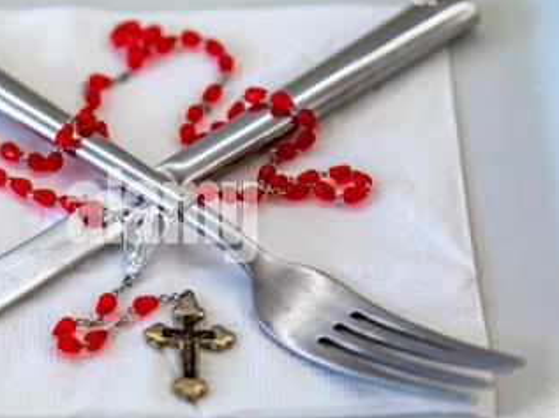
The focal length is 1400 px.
### Quick check: width of the cross pendant at x=189, y=344?
[A] 2.2 centimetres [B] 17.2 centimetres [C] 8.6 centimetres [D] 4.3 centimetres
[A] 2.2 centimetres

### Find the distance between the rosary at x=94, y=210 and the camera.
[A] 23.5 centimetres [B] 36.9 centimetres
[B] 36.9 centimetres

### I want to know how far the cross pendant at x=189, y=344 is from the camera.
[A] 60.0 centimetres [B] 34.7 centimetres [C] 20.1 centimetres
[B] 34.7 centimetres

### Give me the depth of the dinner fork at x=350, y=325.
[A] 17.3 centimetres [B] 34.7 centimetres
[B] 34.7 centimetres

